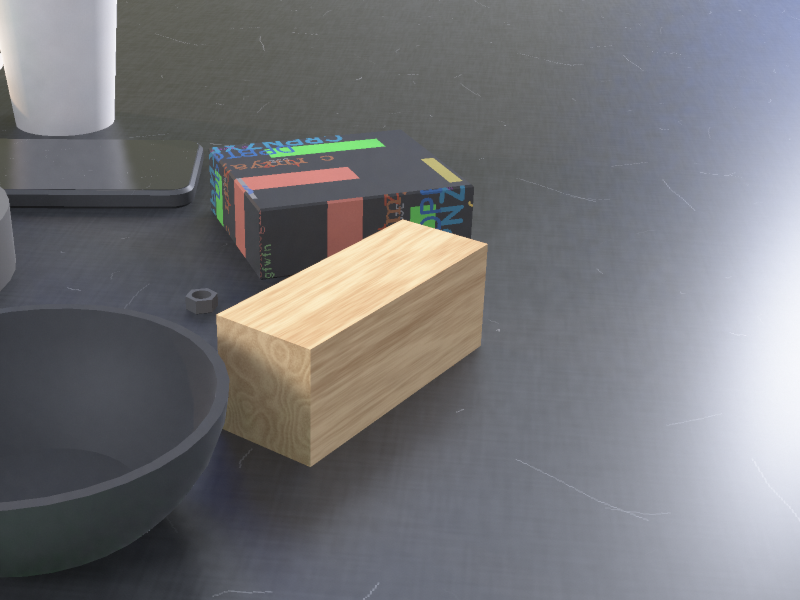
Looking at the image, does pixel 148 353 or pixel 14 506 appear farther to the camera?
pixel 148 353

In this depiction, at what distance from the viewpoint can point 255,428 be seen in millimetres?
335

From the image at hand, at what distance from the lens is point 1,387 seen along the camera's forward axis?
12.84 inches

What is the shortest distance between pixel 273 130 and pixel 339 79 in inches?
4.01

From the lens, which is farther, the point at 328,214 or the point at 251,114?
the point at 251,114

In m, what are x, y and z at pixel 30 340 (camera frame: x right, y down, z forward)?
(-0.102, 0.011, 0.329)

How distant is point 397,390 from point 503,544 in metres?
0.072

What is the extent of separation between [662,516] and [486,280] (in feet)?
0.488

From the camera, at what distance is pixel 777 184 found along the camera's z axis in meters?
0.546

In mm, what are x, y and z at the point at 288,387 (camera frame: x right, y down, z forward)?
(-30, 24, 321)

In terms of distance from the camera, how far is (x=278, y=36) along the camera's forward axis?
771 mm

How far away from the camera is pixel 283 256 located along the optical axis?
1.423 ft

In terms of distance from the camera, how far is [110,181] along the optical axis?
49.9 centimetres

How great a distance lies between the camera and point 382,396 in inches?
13.75

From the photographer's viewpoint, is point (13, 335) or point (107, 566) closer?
point (107, 566)

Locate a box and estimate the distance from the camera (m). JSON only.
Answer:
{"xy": [330, 195], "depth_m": 0.437}

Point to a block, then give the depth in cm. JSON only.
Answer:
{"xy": [350, 338], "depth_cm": 32.6}

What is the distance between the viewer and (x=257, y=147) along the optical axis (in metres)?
0.484

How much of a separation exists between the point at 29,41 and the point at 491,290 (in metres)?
0.263
